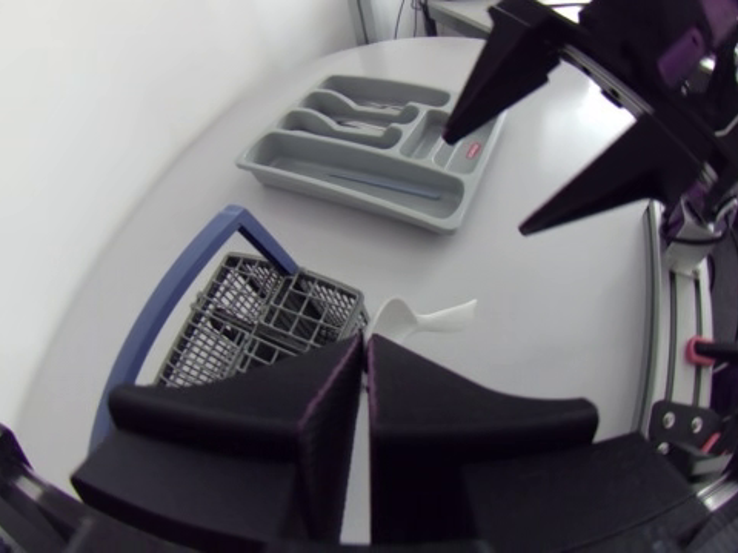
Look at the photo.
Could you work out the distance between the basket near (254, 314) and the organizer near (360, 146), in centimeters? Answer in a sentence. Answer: The distance separating the basket near (254, 314) and the organizer near (360, 146) is roughly 30 centimetres.
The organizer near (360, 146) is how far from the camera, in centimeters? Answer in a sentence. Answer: The organizer near (360, 146) appears at a camera distance of 47 centimetres.
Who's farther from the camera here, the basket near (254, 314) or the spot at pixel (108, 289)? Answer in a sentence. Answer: Between the basket near (254, 314) and the spot at pixel (108, 289), the more distant from the lens is the spot at pixel (108, 289).
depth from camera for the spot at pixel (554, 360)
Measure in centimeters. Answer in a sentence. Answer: The spot at pixel (554, 360) has a depth from the camera of 32 centimetres.
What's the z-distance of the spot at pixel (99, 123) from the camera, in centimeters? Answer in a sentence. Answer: Along the camera's viewing axis, the spot at pixel (99, 123) is 47 centimetres out.
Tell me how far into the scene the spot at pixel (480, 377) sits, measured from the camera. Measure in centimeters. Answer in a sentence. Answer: The camera is separated from the spot at pixel (480, 377) by 33 centimetres.
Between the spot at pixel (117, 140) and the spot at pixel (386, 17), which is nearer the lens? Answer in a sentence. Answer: Of the spot at pixel (386, 17) and the spot at pixel (117, 140), the one in front from the camera's view is the spot at pixel (117, 140).
